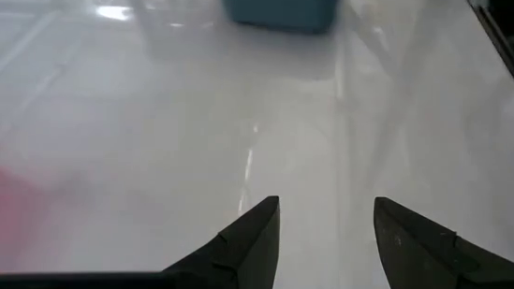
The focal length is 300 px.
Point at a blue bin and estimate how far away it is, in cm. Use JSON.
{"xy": [277, 7], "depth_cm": 33.5}
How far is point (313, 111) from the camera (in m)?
0.288
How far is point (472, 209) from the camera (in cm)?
23.3
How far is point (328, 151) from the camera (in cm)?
26.1
